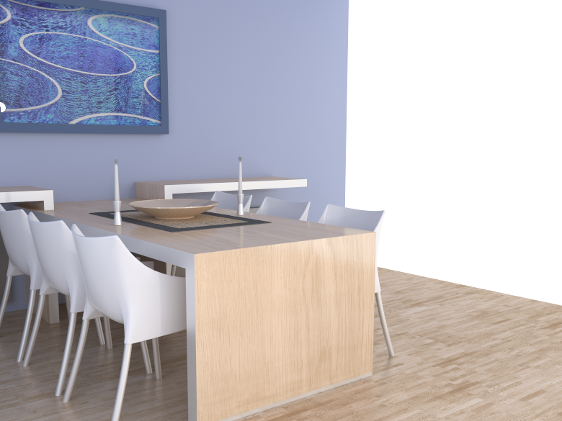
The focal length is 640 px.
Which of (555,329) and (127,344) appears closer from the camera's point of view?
(127,344)

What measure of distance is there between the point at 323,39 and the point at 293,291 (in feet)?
11.8

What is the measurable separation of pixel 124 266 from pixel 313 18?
390 centimetres

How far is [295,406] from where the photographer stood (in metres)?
2.75

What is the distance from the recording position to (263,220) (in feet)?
11.4

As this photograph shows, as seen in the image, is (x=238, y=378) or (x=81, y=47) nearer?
(x=238, y=378)

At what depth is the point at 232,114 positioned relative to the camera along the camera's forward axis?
528 centimetres

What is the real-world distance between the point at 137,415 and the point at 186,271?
0.69 metres

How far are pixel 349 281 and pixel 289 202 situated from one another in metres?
1.15

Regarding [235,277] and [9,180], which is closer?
[235,277]

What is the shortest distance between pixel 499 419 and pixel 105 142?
325 cm

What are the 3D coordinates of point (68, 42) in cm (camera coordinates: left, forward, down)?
(142, 433, -112)

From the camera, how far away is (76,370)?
9.19 feet

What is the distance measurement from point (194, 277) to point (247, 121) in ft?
10.2

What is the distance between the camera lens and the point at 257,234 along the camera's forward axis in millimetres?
2961

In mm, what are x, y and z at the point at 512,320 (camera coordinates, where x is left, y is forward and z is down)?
(-1504, 4109, 716)

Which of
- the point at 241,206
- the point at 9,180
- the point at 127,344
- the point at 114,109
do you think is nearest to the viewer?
the point at 127,344

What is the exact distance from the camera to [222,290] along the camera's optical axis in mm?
2529

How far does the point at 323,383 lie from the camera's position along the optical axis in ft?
9.59

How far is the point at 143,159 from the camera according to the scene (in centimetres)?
481

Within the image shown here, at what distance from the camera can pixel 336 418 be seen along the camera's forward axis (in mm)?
2636

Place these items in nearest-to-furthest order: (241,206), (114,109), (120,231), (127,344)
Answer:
(127,344) → (120,231) → (241,206) → (114,109)

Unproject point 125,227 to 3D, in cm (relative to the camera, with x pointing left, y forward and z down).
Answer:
(77, 317, 9)
